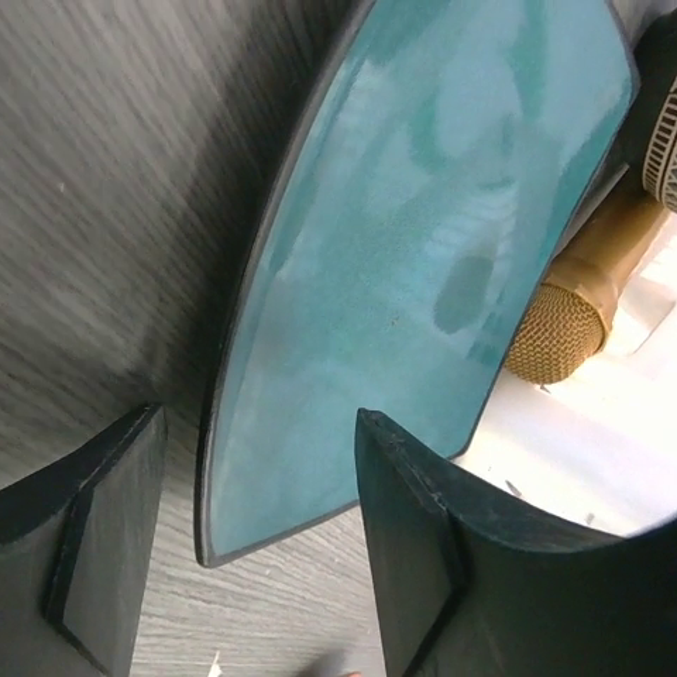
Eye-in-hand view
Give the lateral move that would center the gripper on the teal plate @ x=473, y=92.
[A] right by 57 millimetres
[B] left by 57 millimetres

[A] right by 57 millimetres

